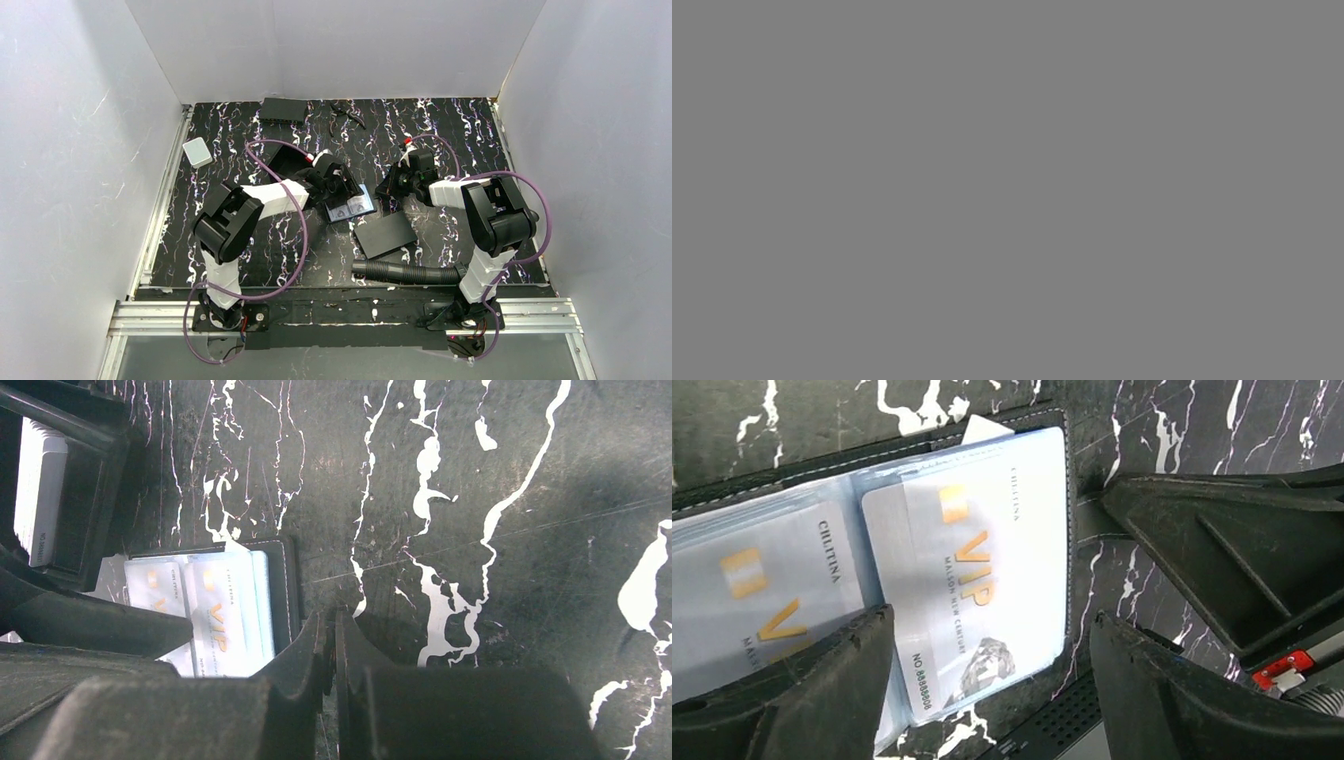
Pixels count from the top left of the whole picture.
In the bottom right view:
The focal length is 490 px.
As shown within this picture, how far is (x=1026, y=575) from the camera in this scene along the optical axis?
17.5 cm

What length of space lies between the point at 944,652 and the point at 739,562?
7.3 cm

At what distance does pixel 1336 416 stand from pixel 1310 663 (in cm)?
25.5

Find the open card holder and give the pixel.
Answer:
(695, 506)

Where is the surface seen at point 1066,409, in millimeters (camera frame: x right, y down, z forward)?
(22, -58, 178)

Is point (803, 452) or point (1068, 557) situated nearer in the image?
point (803, 452)

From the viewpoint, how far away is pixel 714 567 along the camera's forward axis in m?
0.112

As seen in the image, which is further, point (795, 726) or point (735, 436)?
point (735, 436)

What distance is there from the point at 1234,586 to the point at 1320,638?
0.032 meters

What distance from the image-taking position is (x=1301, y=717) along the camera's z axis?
0.234ft

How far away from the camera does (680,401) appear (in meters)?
0.103

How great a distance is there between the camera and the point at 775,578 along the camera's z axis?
0.121 metres

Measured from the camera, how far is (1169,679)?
91 mm

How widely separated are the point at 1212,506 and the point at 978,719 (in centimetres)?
12.6

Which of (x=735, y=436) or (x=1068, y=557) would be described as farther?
(x=1068, y=557)

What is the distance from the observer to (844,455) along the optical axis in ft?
0.428

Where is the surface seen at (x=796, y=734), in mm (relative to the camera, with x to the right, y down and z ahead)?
(-35, 27, 80)

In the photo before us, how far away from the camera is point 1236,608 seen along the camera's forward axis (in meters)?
0.186
